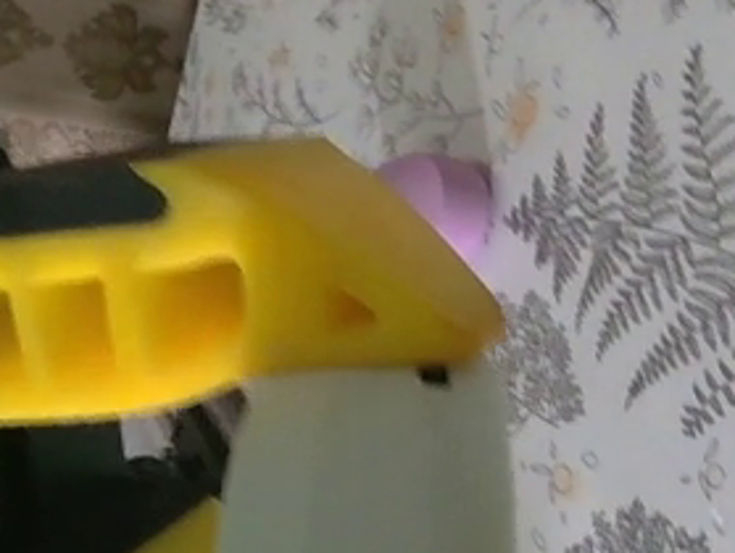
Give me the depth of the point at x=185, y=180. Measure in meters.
Estimated at 0.101 m.

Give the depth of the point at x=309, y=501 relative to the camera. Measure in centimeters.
Approximately 9.1 cm.

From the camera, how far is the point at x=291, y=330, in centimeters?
10.3 cm, roughly.

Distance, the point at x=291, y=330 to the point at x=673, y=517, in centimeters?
Estimated: 21.2 cm.

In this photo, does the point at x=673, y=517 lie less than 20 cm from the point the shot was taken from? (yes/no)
no

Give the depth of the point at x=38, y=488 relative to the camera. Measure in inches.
Roughly 6.2 in from the viewpoint.

